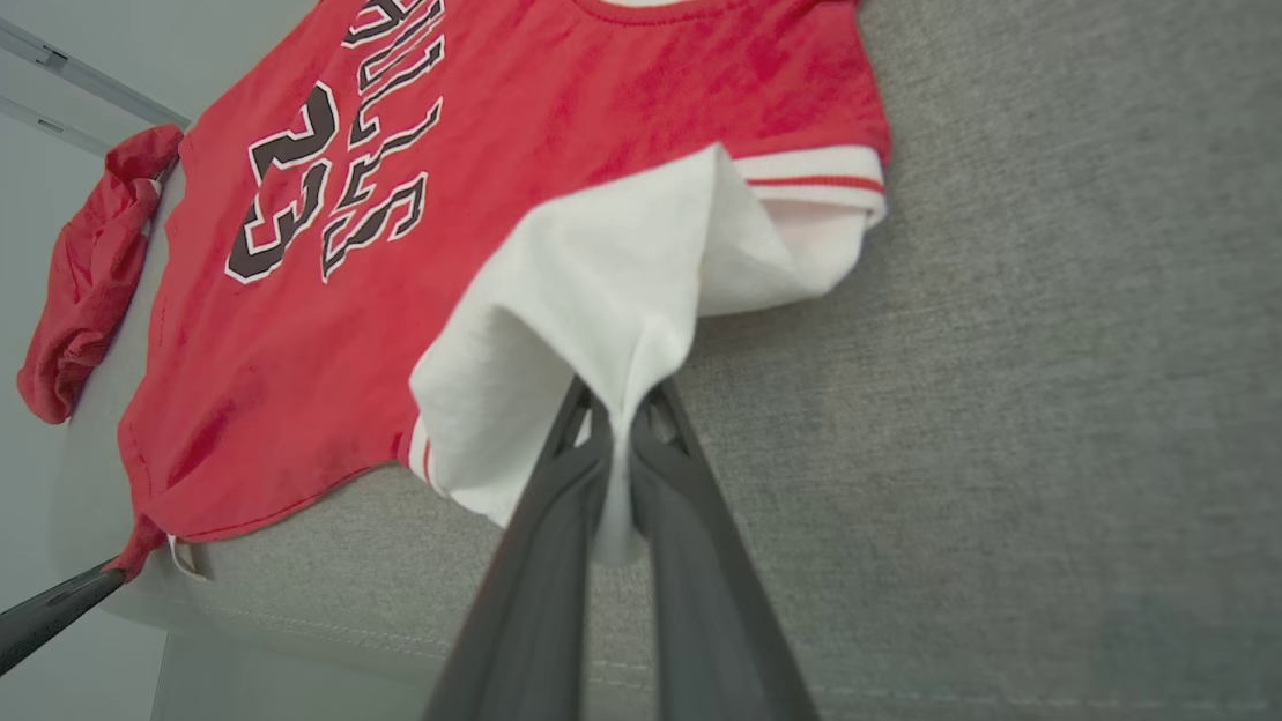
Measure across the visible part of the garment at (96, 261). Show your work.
Actual span ≈ 25.9 cm
Endpoints: (47, 422), (135, 136)
Span in pixels = √((135 − 47)² + (422 − 136)²) = 299 px
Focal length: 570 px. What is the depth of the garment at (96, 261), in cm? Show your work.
Distance = focal length × actual span ÷ span in pixels = 570 × 25.9 ÷ 299 = 49.4 cm
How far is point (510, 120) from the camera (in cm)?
18.7
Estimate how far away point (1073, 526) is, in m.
0.094
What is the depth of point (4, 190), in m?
0.802
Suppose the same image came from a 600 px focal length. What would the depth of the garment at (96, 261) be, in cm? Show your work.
Distance = focal length × actual span ÷ span in pixels = 600 × 25.9 ÷ 299 = 52.0 cm
